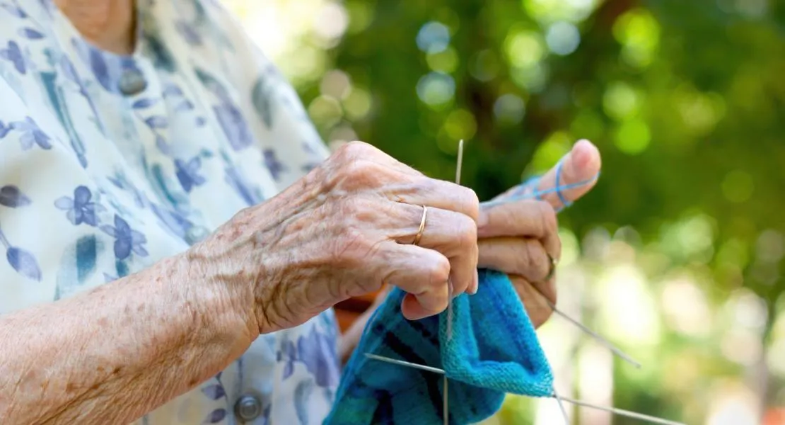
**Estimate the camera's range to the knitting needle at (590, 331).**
The knitting needle at (590, 331) appears at a camera distance of 53.5 centimetres.

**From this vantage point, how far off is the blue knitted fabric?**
The range from the camera to the blue knitted fabric is 50.0 centimetres.

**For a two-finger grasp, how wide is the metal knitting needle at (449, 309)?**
To fit around the metal knitting needle at (449, 309), the fingers should spread 0.2 centimetres.

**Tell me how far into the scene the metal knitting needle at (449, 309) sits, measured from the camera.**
From the viewpoint of this photo, the metal knitting needle at (449, 309) is 50.7 centimetres away.

